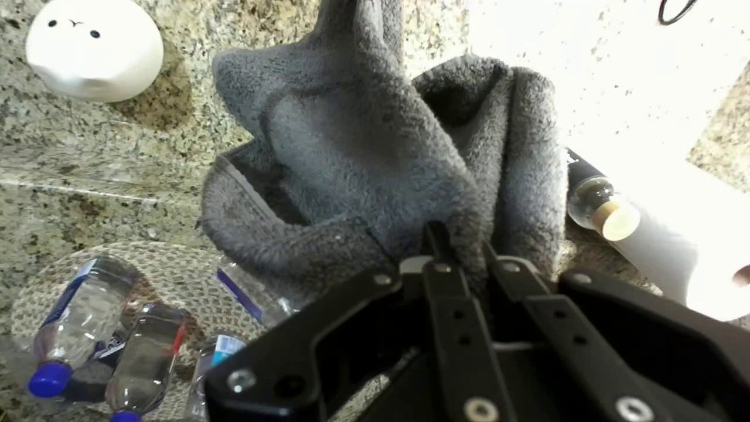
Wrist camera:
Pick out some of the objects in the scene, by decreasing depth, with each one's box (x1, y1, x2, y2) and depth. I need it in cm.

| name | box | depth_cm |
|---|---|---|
| woven round placemat | [11, 241, 263, 421] | 59.6 |
| small glass bottle | [567, 149, 640, 241] | 55.8 |
| white paper towel roll | [578, 149, 750, 321] | 55.2 |
| clear plastic bottle | [105, 304, 185, 422] | 52.9 |
| clear plastic bottle | [28, 256, 138, 398] | 46.7 |
| white animal night light | [26, 0, 163, 103] | 43.1 |

